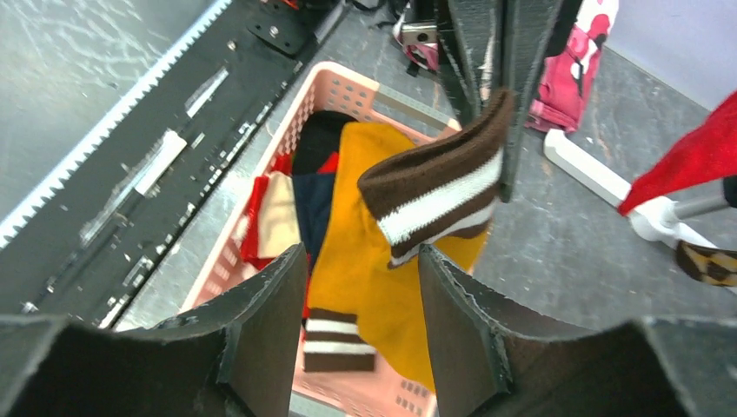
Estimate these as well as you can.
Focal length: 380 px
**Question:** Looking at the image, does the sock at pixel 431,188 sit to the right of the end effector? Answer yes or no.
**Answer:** Yes.

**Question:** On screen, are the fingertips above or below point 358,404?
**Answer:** Above.

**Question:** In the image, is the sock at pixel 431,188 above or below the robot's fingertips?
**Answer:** Above.

